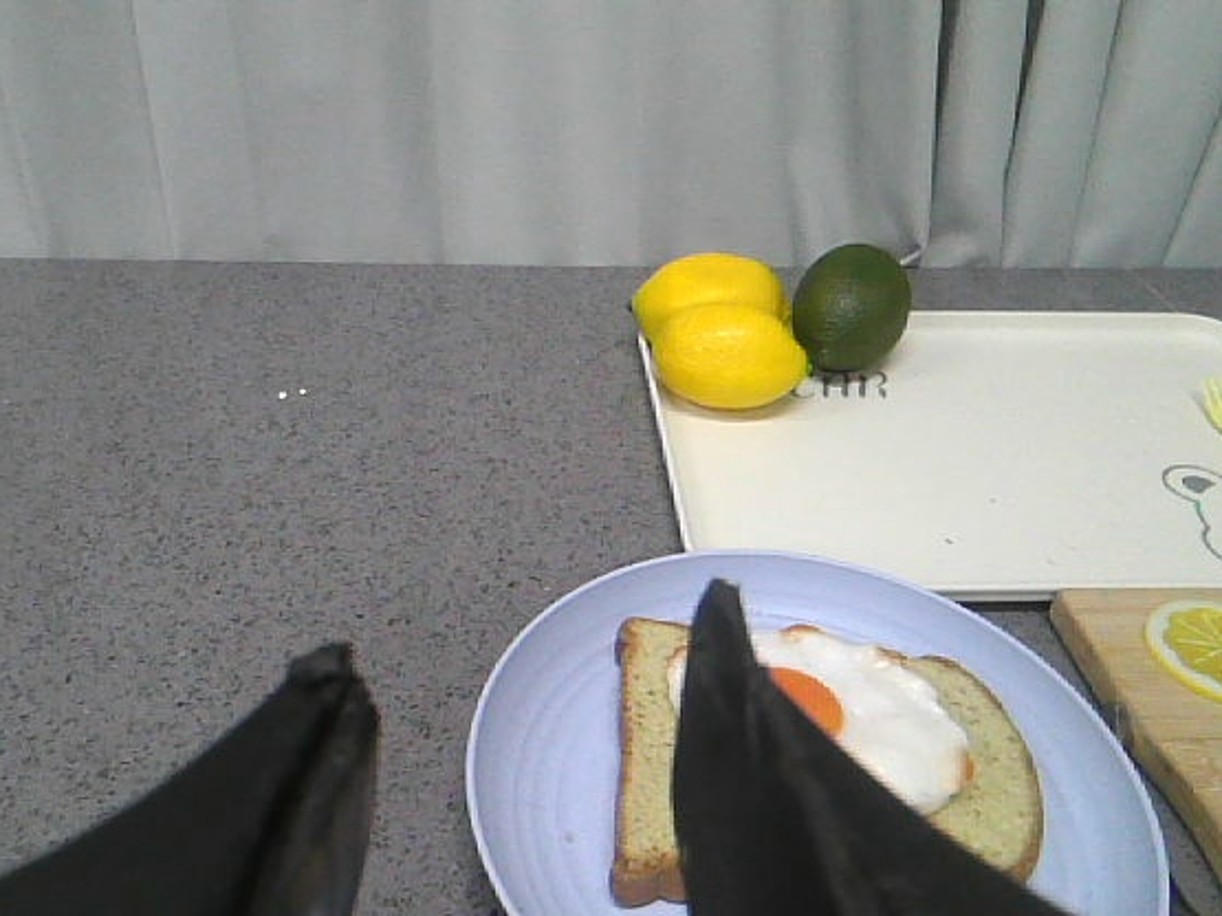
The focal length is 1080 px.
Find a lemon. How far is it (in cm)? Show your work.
Position in the image: (732, 357)
Opposite edges: (655, 356), (804, 356)
Apparent size = 804 − 655 = 149 px
Real size ≈ 8.0 cm
Depth = focal length × real size / apparent size = 1080 × 8.0 / 149 = 58.0 cm
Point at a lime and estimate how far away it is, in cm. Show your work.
Position in the image: (855, 291)
Opposite edges: (852, 245), (852, 368)
Apparent size = 368 − 245 = 123 px
Real size ≈ 7.2 cm
Depth = focal length × real size / apparent size = 1080 × 7.2 / 123 = 63.2 cm
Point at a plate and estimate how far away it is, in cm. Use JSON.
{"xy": [540, 754], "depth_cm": 38.7}
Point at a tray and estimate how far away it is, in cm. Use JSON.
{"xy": [1020, 456], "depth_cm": 57.2}
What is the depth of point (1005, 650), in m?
0.412
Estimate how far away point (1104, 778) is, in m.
0.368
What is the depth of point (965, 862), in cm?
7.8
